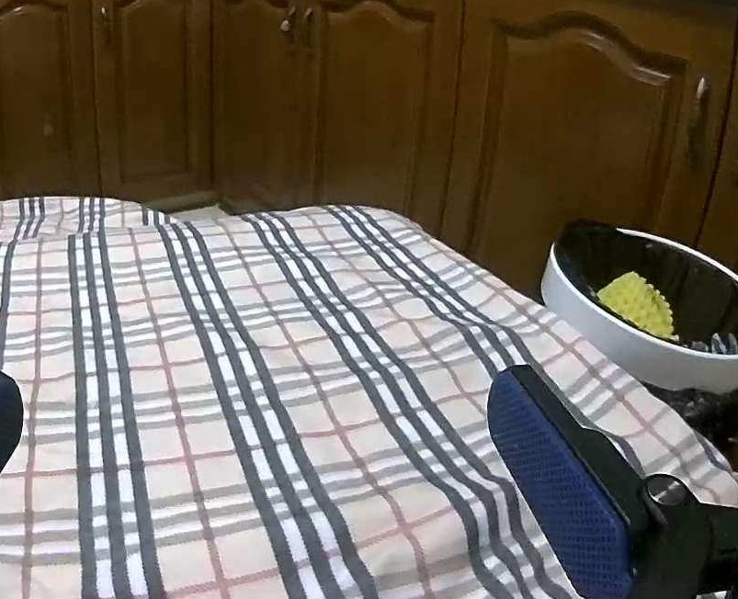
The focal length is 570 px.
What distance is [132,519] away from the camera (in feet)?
0.72

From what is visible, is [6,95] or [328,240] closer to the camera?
[328,240]

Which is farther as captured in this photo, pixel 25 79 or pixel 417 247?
pixel 25 79

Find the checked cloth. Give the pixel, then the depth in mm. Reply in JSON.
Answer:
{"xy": [241, 432], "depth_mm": 280}

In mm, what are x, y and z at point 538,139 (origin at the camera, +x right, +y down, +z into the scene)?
(261, -228, 806)

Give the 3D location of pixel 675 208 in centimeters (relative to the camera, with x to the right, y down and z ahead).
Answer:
(41.4, -10.2, 67.4)

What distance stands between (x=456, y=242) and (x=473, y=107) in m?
0.24

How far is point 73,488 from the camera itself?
0.741 ft

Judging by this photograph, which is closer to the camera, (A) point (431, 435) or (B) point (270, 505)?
(B) point (270, 505)

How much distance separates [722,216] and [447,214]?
19.60 inches

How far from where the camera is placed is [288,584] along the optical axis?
204mm

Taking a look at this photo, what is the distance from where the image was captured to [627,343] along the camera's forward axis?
33.3cm

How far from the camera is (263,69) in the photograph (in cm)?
129.6

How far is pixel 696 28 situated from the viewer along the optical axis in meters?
0.56

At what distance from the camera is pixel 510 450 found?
0.11m

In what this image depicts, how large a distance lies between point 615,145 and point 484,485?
61.3 centimetres

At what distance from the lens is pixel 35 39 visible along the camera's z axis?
1.13 meters

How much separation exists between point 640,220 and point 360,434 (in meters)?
0.60
